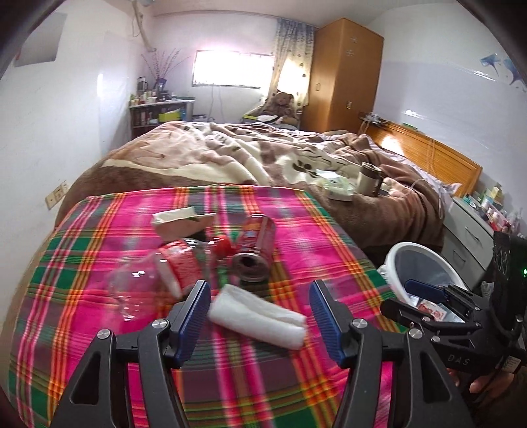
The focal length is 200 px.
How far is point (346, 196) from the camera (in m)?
0.630
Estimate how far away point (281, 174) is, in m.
0.690
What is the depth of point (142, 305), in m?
0.192
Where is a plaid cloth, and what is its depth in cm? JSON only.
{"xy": [236, 381], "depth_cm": 15.1}
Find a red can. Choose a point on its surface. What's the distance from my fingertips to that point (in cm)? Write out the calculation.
Where the fingertips would meet: pixel (261, 284), depth ≈ 13.1 cm
Red can: pixel (255, 244), depth ≈ 23.6 cm
Forward = object depth − fingertip depth = 23.6 − 13.1 = 10.5 cm
Right of the fingertips ≈ -0.7 cm
Down from the fingertips ≈ -2.0 cm
Distance = √(forward² + right² + down²) = √(10.5² + (-0.7)² + (-2.0)²) = 10.7 cm
